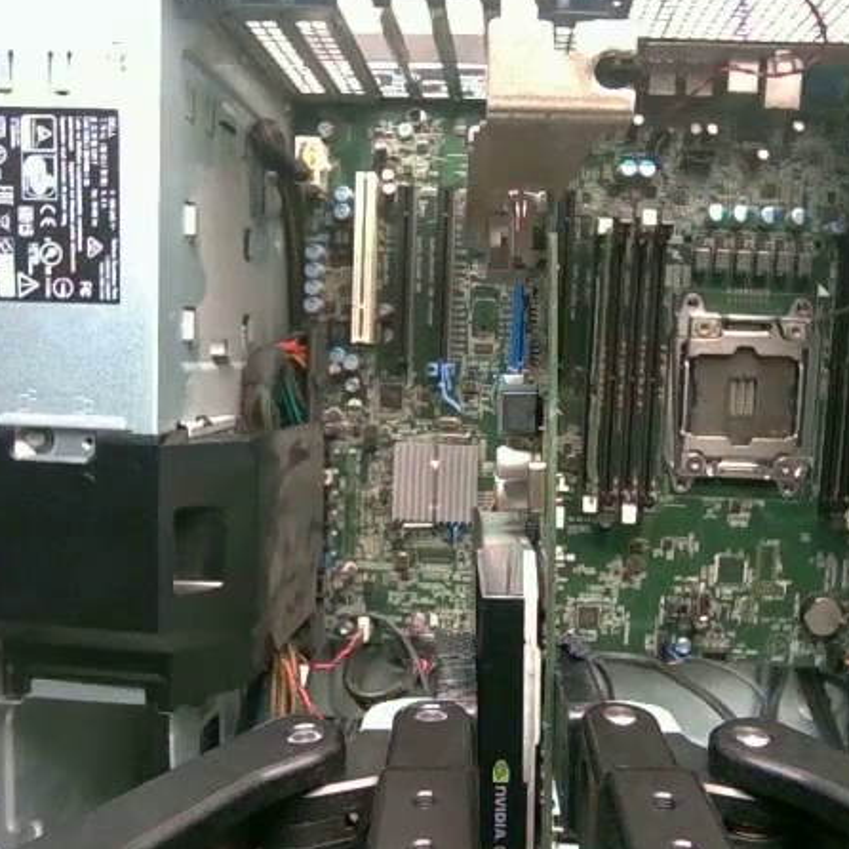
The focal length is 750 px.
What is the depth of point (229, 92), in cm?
30.6
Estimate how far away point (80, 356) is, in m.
0.254
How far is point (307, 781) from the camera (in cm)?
9.1
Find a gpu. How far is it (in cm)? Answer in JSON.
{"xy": [507, 690], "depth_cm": 12.4}
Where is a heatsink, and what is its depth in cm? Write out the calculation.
Pixel: (434, 482)
Edge pixels: (435, 438), (435, 522)
Size in the image = 522 - 438 = 84 px
Actual size ≈ 4.4 cm
Distance = focal length * actual size / size in the image = 750 * 4.4 / 84 = 39.3 cm
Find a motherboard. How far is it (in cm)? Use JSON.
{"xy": [726, 568], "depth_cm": 39.7}
